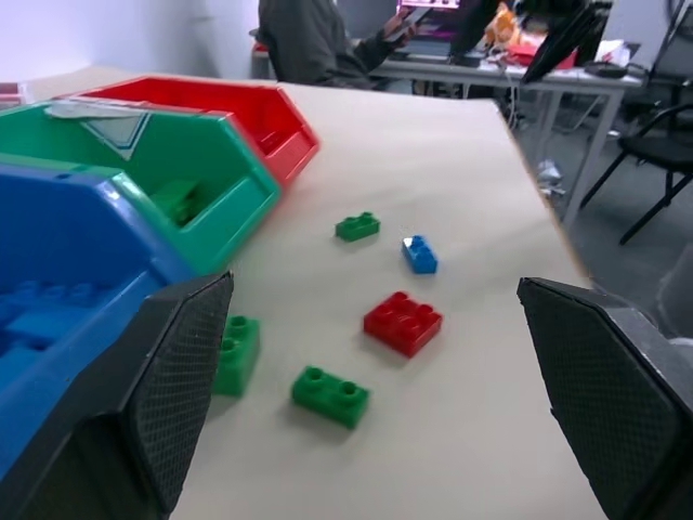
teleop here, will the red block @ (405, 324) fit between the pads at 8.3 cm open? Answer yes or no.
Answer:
yes
